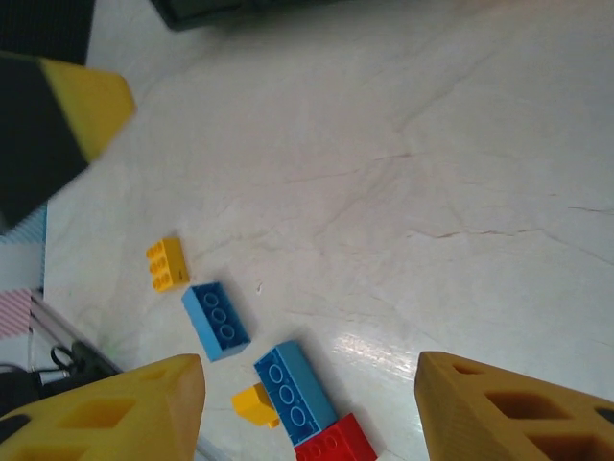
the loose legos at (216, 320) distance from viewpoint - 31.6 centimetres
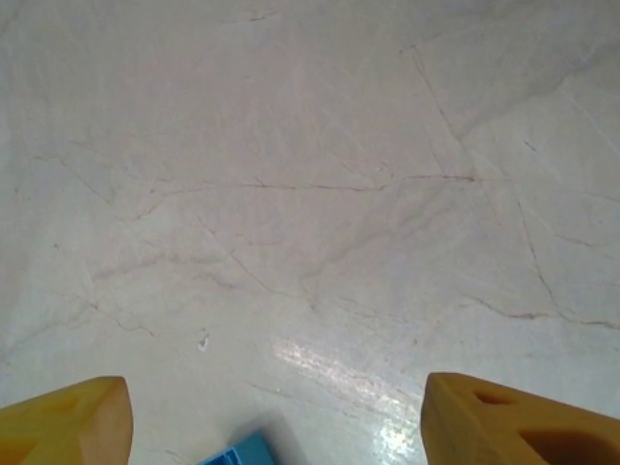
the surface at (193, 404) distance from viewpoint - 28.5 centimetres
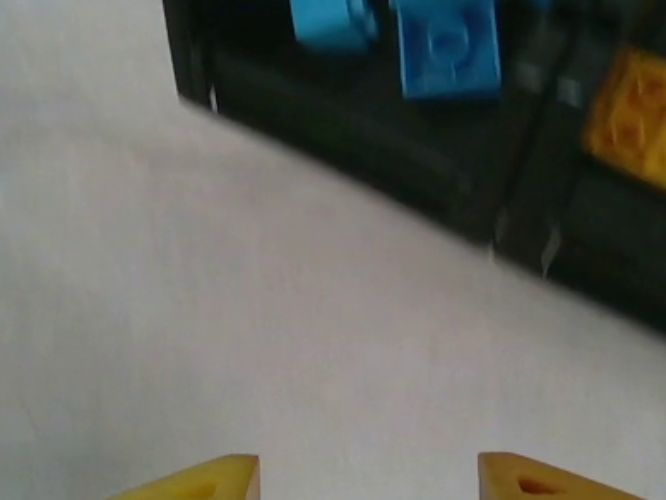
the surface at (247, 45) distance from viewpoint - 23.8 centimetres
